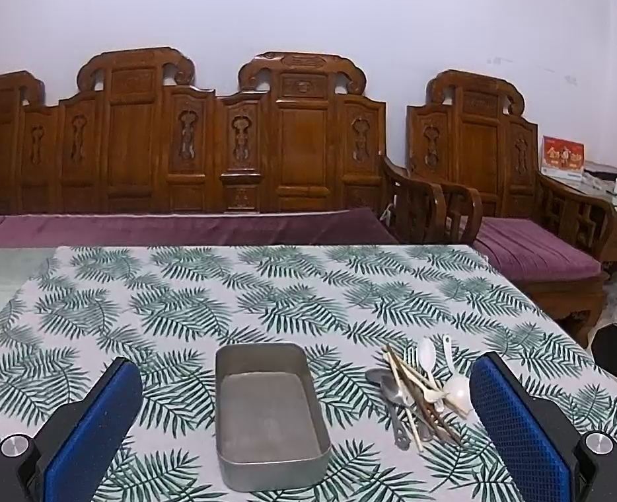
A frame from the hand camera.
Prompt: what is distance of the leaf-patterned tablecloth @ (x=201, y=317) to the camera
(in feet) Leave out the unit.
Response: 2.3

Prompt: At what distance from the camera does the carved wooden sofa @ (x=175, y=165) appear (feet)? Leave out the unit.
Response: 5.1

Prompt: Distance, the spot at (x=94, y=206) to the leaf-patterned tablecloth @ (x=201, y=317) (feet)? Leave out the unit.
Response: 3.7

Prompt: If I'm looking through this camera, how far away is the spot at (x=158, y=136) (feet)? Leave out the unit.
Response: 5.0

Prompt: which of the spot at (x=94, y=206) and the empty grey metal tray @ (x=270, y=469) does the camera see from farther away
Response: spot at (x=94, y=206)

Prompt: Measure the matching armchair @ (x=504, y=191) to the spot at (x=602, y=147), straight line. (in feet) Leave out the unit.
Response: 2.7

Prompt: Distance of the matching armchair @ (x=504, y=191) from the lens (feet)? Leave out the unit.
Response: 5.7

